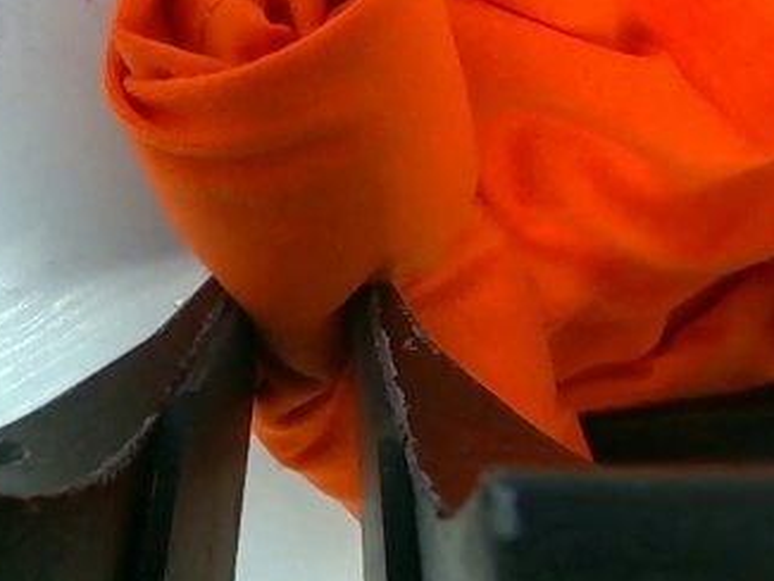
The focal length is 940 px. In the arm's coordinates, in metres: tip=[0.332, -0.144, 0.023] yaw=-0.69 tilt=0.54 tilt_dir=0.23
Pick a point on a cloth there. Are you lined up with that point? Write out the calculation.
Cloth there: pixel (298, 336)
Going straight down, the gripper lands at: (304, 285)
Gap right in the image ~ -0.005 m
Gap up in the image ~ 0.000 m
Image right, in the arm's axes = (cos(yaw), sin(yaw)) = (cos(-0.69), sin(-0.69)) = (0.771, -0.637)
Image up, in the arm's axes = (-sin(yaw), cos(yaw)) = (0.637, 0.771)
Move = gap right * image right + gap up * image up = -0.005 * (0.771, -0.637) + 0.000 * (0.637, 0.771) = (-0.004, 0.003) m
New position = tip + move = (0.332, -0.144) + (-0.004, 0.003) = (0.328, -0.141) m
Distance to move = sqrt((-0.004)**2 + 0.003**2) = 0.005 m
Lined up (within 0.02 m)? 0.005 < 0.02, so yes
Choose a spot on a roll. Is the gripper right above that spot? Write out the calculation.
Roll: pixel (275, 51)
Going straight down, the gripper lands at: (304, 285)
Gap right in the image ~ -0.006 m
Gap up in the image ~ 0.044 m
Image right, in the arm's axes = (cos(yaw), sin(yaw)) = (cos(-0.69), sin(-0.69)) = (0.771, -0.637)
Image up, in the arm's axes = (-sin(yaw), cos(yaw)) = (0.637, 0.771)
Move = gap right * image right + gap up * image up = -0.006 * (0.771, -0.637) + 0.044 * (0.637, 0.771) = (0.023, 0.038) m
New position = tip + move = (0.332, -0.144) + (0.023, 0.038) = (0.355, -0.106) m
Distance to move = sqrt(0.023**2 + 0.038**2) = 0.044 m
Lined up (within 0.02 m)? 0.044 >= 0.02, so no
